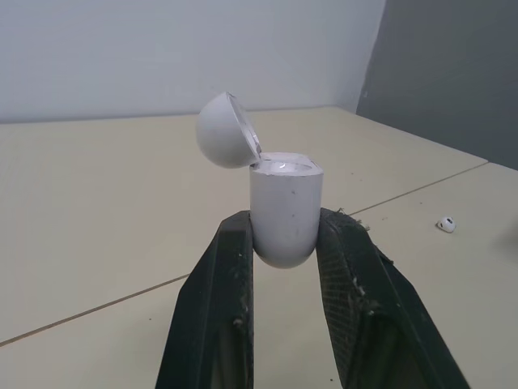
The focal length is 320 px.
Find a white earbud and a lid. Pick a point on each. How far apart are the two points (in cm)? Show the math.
White earbud: pixel (447, 224), depth ~ 32.6 cm
Lid: pixel (227, 139), depth ~ 8.2 cm
Offset across the image ~ 20.6 cm
Depth offset = 32.6 - 8.2 = 24.4 cm
Distance = sqrt(offset across the image**2 + depth offset**2) = sqrt(20.6**2 + 24.4**2) = 31.9 cm
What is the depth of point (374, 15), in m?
0.797
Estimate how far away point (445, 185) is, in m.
0.445
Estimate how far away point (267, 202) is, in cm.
8.2
